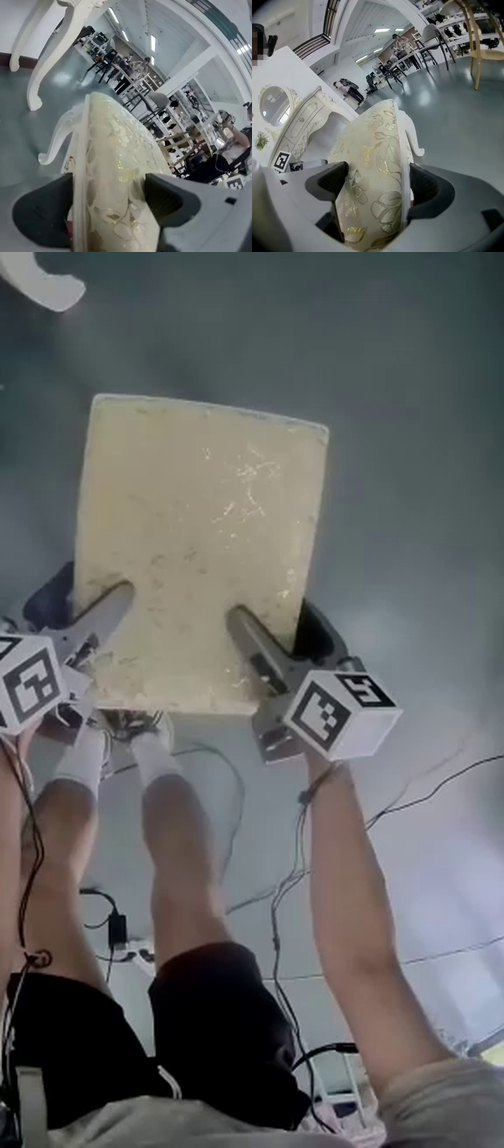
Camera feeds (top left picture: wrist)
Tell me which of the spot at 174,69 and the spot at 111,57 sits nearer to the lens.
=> spot at 111,57
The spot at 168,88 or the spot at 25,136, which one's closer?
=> spot at 25,136
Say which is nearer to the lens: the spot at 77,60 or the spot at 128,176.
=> spot at 128,176
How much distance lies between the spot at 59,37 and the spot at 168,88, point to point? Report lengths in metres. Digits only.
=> 1.99
